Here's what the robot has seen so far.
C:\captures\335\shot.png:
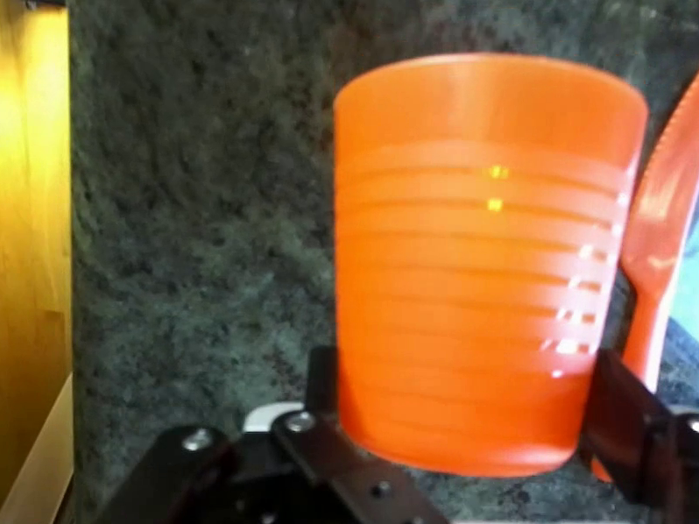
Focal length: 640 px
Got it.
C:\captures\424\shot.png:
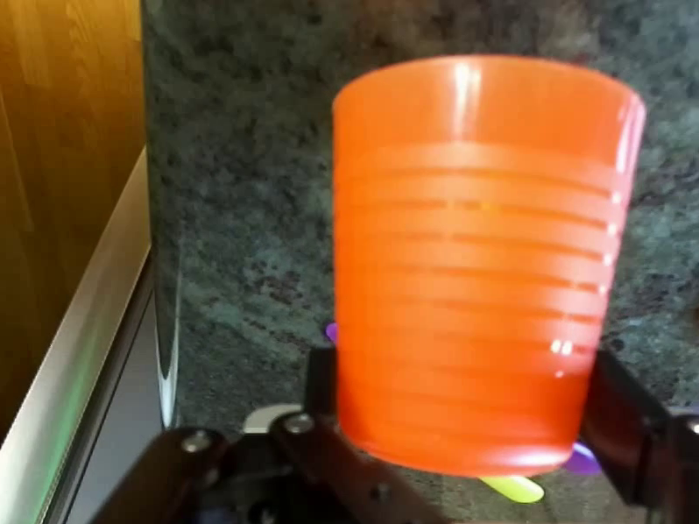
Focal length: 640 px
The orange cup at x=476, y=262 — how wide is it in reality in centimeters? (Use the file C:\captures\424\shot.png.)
6.3 cm.

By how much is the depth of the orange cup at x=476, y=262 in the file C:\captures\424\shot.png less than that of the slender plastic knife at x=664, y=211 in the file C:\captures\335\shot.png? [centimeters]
9.5 cm.

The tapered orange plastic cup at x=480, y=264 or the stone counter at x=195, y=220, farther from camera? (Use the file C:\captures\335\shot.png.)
The stone counter.

